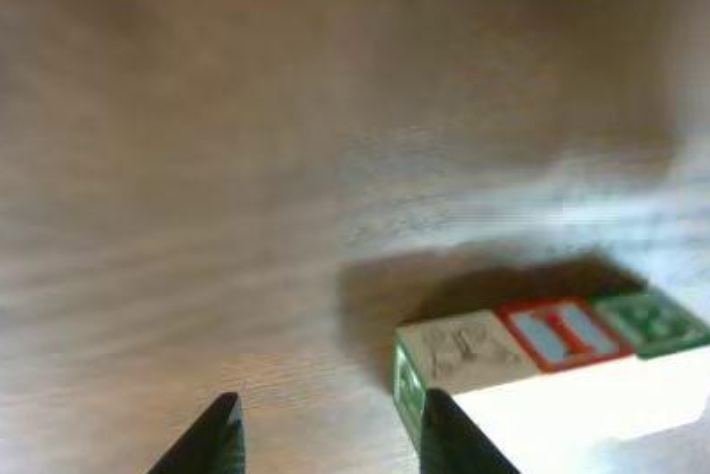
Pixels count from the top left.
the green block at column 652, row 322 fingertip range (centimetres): 12.1
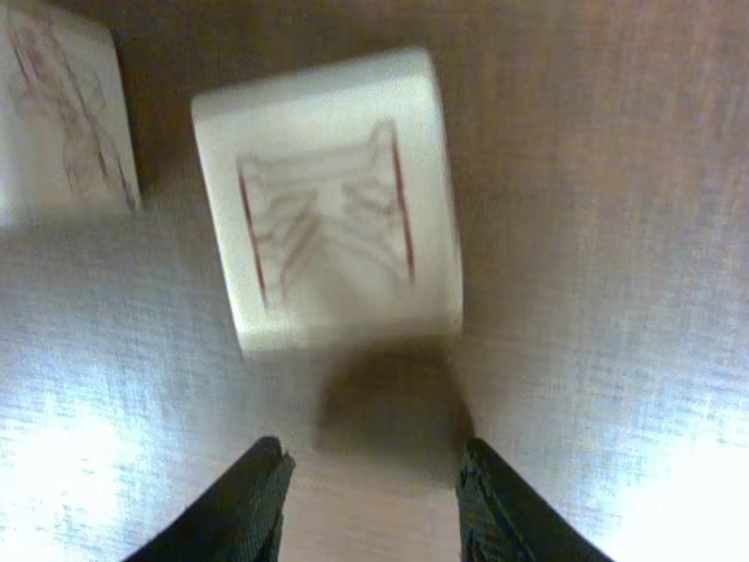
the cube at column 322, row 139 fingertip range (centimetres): 6.2
